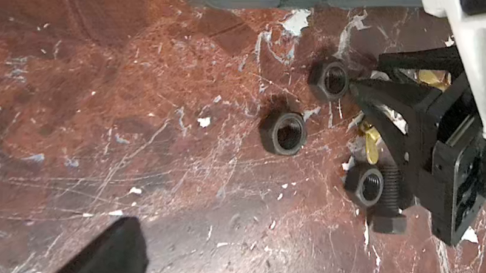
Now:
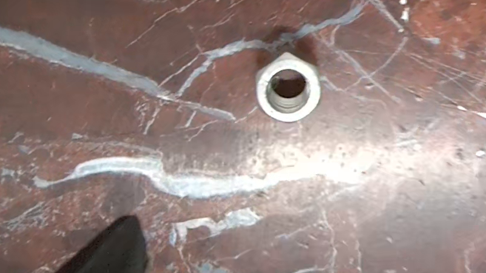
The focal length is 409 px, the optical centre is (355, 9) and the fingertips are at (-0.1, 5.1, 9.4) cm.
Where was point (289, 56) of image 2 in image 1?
out of view
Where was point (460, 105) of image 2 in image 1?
[85, 212]
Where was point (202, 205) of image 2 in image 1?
out of view
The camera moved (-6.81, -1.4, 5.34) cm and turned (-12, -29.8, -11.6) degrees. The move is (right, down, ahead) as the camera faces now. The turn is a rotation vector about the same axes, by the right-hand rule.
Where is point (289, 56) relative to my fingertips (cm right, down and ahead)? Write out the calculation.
Match in image 1: out of view, so can't triangulate
Estimated depth ≈ 15.3 cm
Right of the camera ≈ -2.5 cm
Down from the camera ≈ 1.6 cm
From the fingertips = (right, down, depth) - fingertips = (-2.5, 1.6, 15.3) - (-0.1, 5.1, 9.4) = (-2.4, -3.5, 5.9) cm
Between the fingers? no
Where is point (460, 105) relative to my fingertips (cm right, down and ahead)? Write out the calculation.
Match in image 1: (85, 212)
Lens distortion: small
Without the rotation = (85, 212) rotated by (12, 29.8, 11.6) degrees = (317, 63)
Parallax in x = 317 - 460 = -143 px
Pixels from centre = 317 - 355 = -38 px
Depth = (focal length * move right - pixels from centre * move ahead) / parallax = (409 * (-6.81) - (-38) * 5.34) / (-143) = (-2785.29 - (-202.92)) / (-143) = -2582.37 / (-143) = 18.1 cm
Right of the camera ≈ 4.7 cm
Down from the camera ≈ 3.9 cm
From the fingertips = (right, down, depth) - fingertips = (4.7, 3.9, 18.1) - (-0.1, 5.1, 9.4) = (4.8, -1.2, 8.7) cm
Between the fingers? no
